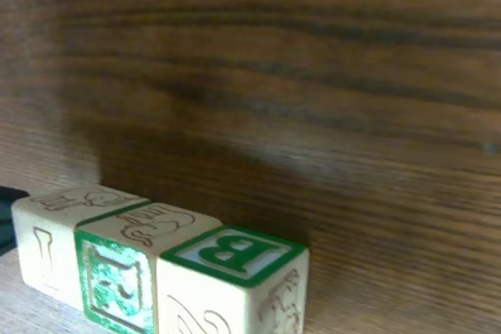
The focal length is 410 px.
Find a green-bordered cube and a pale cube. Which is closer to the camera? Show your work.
Green-bordered cube: pixel (232, 275), depth ≈ 9.7 cm
Pale cube: pixel (48, 214), depth ≈ 12.1 cm
Comparison: 9.7 < 12.1
Closer to the camera: green-bordered cube
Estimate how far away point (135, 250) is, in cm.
10.5
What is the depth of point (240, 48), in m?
0.112
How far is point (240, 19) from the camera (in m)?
0.110
